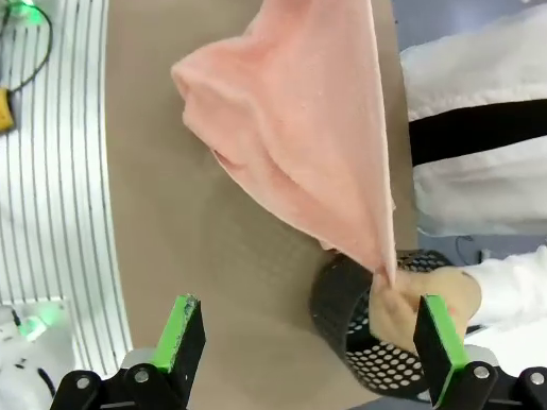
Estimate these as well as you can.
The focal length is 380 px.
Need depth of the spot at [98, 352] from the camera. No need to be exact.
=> 72cm
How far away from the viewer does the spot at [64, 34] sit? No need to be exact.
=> 69cm
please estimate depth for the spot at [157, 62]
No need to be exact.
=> 62cm
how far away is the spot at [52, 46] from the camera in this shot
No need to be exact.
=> 68cm
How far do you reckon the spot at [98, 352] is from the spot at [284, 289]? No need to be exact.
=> 43cm
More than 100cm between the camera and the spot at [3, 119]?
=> no
